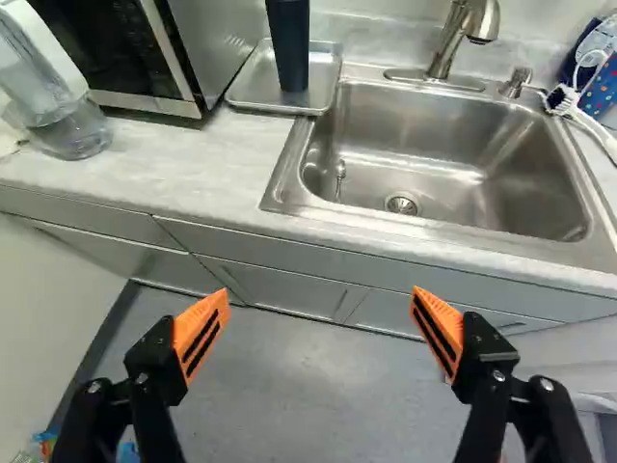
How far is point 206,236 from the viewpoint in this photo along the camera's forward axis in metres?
0.45

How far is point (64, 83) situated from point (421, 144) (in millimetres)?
769

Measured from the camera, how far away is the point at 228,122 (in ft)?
1.64

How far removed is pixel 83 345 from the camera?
2.973 feet

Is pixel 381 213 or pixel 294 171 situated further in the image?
pixel 294 171

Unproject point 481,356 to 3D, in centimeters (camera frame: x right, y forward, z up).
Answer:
(7.8, 10.8, -5.5)

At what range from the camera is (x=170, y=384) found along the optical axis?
0.370ft

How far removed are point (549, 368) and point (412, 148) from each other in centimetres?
70.8

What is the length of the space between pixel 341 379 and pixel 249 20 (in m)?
1.24

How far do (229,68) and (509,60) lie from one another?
0.71m

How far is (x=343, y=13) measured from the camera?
58.2cm

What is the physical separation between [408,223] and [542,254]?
0.22m

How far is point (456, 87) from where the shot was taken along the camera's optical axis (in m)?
0.57

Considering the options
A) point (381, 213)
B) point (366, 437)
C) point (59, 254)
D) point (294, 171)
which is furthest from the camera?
point (366, 437)

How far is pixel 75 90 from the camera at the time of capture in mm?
319

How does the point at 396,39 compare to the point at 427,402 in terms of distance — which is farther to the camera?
the point at 427,402

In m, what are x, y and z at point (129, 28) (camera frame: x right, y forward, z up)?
(-0.280, 0.328, 0.317)

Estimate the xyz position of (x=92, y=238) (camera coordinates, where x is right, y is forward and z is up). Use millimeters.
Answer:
(-602, 606, 7)

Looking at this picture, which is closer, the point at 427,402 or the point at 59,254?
the point at 59,254

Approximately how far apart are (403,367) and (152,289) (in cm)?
124.0

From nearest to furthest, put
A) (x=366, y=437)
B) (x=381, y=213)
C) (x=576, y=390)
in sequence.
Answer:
(x=381, y=213), (x=576, y=390), (x=366, y=437)

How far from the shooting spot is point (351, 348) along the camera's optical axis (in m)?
1.04

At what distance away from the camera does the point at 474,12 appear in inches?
13.58
